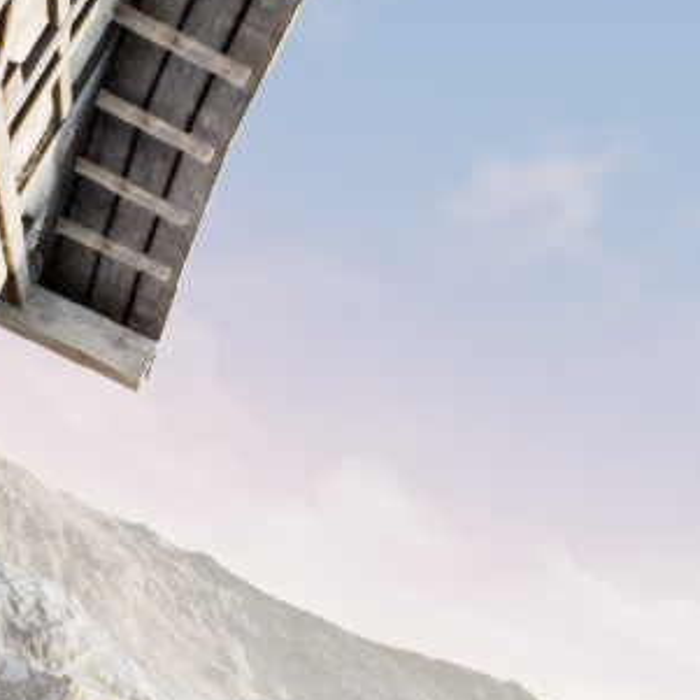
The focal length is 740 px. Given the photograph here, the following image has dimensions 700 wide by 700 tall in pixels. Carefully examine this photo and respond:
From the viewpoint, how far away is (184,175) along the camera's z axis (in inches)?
159

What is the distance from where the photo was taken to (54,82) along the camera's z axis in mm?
3151

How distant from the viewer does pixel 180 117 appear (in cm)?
394

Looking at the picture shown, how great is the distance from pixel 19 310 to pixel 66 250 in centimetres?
44

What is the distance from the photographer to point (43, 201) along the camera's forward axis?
12.6 ft

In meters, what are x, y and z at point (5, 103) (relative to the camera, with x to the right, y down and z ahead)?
(-1.28, -0.91, 2.68)

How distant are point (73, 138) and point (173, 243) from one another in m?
0.75

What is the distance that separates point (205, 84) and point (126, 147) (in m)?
0.52

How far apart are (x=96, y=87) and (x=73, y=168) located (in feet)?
1.38

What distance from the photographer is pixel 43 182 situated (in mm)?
3706

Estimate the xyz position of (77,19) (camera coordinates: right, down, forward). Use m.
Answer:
(-1.19, -1.40, 3.21)

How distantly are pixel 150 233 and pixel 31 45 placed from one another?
4.51 ft

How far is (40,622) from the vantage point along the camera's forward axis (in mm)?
35957

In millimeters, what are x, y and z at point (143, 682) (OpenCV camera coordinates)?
(-12636, 20316, 41736)

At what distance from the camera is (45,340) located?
13.5 feet

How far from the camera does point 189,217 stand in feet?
13.5

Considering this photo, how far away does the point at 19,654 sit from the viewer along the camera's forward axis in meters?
32.4
